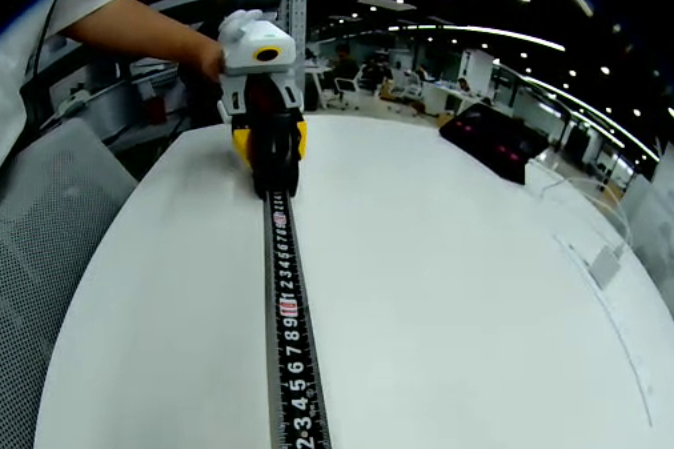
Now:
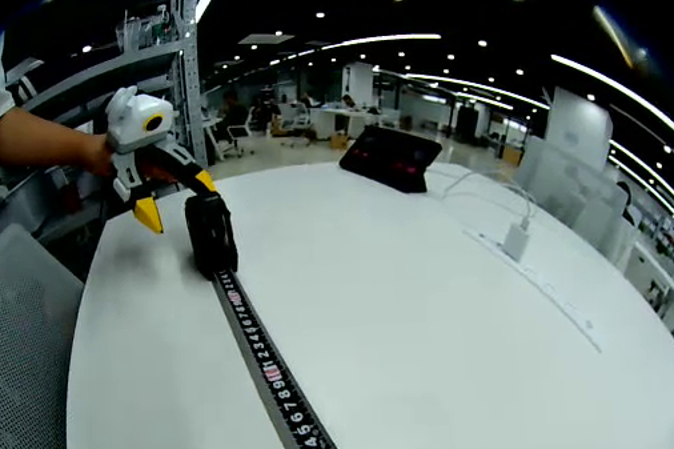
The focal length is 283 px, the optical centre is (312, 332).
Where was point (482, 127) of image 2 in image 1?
[591, 154]
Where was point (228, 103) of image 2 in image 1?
[340, 55]
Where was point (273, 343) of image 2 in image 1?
[303, 276]
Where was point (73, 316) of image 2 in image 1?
[115, 213]
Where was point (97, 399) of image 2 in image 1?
[103, 291]
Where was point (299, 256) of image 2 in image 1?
[367, 199]
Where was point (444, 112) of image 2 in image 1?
[557, 126]
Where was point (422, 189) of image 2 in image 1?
[520, 181]
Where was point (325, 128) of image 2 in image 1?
[435, 105]
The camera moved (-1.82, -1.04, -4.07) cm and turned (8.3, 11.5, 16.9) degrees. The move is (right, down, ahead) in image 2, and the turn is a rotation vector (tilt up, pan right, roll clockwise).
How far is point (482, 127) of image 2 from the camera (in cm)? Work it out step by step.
In image 1: (591, 154)
Lens distortion: too large to triangulate
Depth by eye ≈ 370.3 cm
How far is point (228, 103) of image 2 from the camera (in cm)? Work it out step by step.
In image 1: (340, 55)
Lens distortion: too large to triangulate
Depth by eye ≈ 367.5 cm
